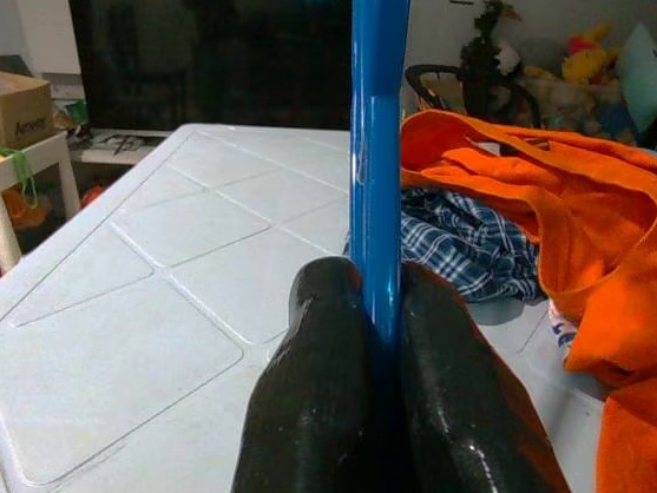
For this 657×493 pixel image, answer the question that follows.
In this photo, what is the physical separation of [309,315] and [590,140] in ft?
1.148

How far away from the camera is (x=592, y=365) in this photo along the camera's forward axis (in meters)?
0.228

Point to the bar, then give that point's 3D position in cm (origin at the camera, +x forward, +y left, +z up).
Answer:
(379, 113), at (8.7, -0.9, 2.4)

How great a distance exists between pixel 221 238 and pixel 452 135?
0.200m

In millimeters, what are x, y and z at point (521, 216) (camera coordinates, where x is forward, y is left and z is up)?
(318, -131, 20)

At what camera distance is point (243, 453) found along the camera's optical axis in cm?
5.9

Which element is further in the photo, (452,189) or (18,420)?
(452,189)

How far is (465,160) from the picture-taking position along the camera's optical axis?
1.176 feet

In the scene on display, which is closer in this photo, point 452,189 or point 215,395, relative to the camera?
point 215,395

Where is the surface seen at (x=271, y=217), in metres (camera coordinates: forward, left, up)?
(0.434, 0.051, 0.026)

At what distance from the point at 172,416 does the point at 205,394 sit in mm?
19

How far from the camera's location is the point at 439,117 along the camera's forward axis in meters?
0.361

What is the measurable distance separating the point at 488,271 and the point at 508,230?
3.5cm

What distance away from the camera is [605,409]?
0.217 m

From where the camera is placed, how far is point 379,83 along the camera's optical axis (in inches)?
3.45

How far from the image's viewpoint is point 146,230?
395 millimetres

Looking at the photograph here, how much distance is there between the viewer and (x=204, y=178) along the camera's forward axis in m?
0.526

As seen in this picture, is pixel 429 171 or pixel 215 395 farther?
pixel 429 171
